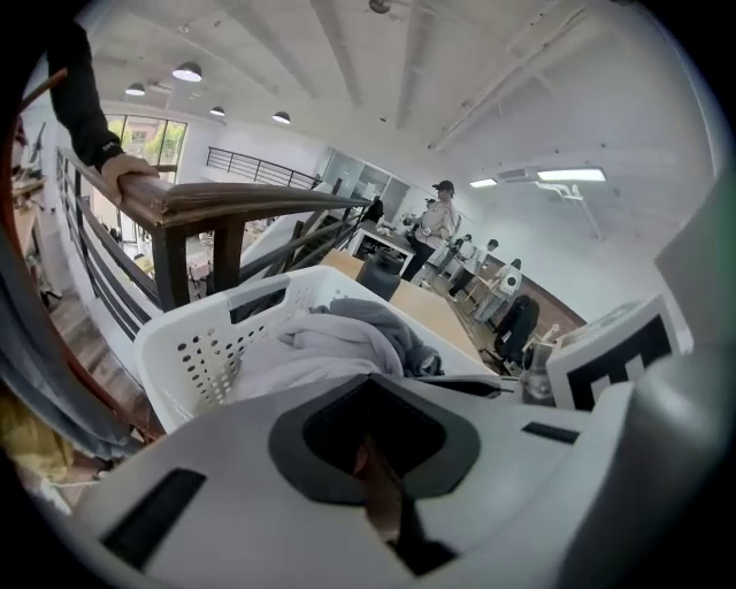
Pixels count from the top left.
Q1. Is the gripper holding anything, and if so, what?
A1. I can't tell for sure

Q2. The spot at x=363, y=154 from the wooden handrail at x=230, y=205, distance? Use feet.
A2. 19

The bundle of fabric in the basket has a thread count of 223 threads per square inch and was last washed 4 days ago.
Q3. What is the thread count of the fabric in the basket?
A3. 223 threads per square inch

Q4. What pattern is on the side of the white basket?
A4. It has rows of small round holes.

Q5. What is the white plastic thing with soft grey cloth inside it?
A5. A laundry basket

